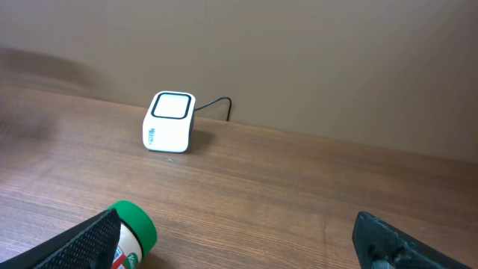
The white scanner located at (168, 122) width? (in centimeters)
9.5 centimeters
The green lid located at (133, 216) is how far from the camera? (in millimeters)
246 millimeters
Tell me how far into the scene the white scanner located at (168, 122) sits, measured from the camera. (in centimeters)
46.5 centimeters
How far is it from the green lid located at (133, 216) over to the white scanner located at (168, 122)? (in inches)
9.6 inches
